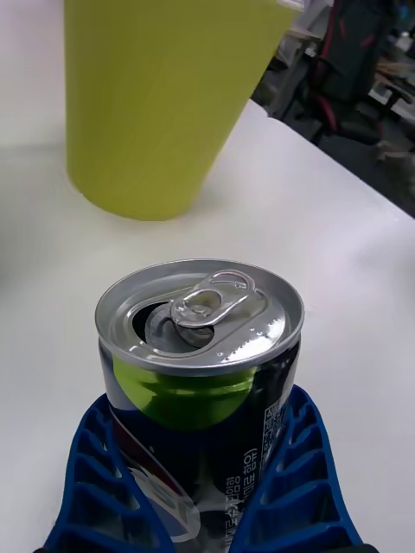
> In this image, which is closer: the surface at (345, 440) or the surface at (48, 378)? Answer in a sentence.
It's the surface at (48, 378).
> What depth would a depth sensor at the camera report for the green bin at (164, 95)? Tell me briefly.
26.9cm or so.
> Checking: how far is the green bin at (164, 95) from the surface at (48, 378)? Answer in a sentence.
I get 23.1cm.
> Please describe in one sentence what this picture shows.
A blue gripper holds an opened dark beverage can near a yellow-green container on a white surface, with a black and red chair in the background.
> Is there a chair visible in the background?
Yes, a chair is visible in the background.
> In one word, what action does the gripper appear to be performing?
Grasping
